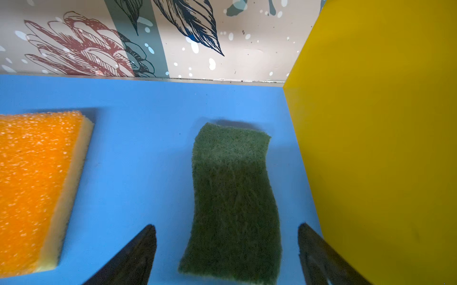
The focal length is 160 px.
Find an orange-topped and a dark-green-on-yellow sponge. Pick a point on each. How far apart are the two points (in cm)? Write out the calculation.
Orange-topped: pixel (40, 144), depth ~ 13.0 cm
Dark-green-on-yellow sponge: pixel (234, 245), depth ~ 11.1 cm
Difference across the image ~ 17.0 cm
Depth difference = 13.0 - 11.1 = 1.9 cm
Distance = sqrt(difference across the image**2 + depth difference**2) = sqrt(17.0**2 + 1.9**2) = 17.1 cm
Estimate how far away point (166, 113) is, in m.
0.181
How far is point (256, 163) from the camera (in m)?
0.139
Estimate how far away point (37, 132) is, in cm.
13.4
